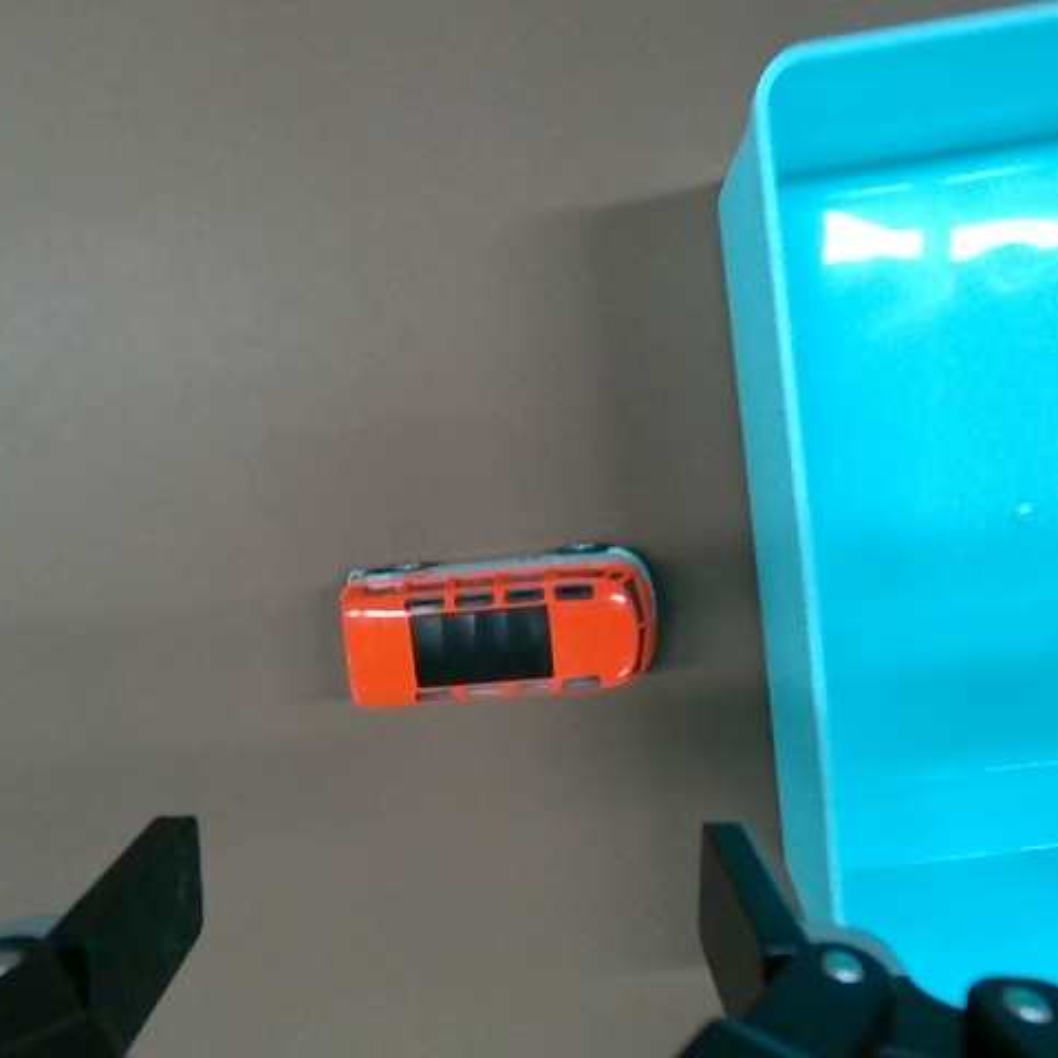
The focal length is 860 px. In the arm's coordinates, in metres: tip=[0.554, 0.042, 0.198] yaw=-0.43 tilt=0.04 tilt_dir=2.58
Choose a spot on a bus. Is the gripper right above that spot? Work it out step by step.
Bus: pixel (497, 640)
Going straight down, the gripper lands at: (497, 652)
Error right in the image: about 0.000 m
Error up in the image: about 0.004 m
Image right, in the arm's axes = (cos(yaw), sin(yaw)) = (cos(-0.43), sin(-0.43)) = (0.909, -0.417)
Image up, in the arm's axes = (-sin(yaw), cos(yaw)) = (0.417, 0.909)
Move = error right * image right + error up * image up = 0.000 * (0.909, -0.417) + 0.004 * (0.417, 0.909) = (0.002, 0.004) m
Goal = tip + move = (0.554, 0.042) + (0.002, 0.004) = (0.556, 0.046) m
Distance to move = sqrt(0.002^2 + 0.004^2) = 0.004 m
Lined up (within 0.02 m)? 0.004 < 0.02, so yes
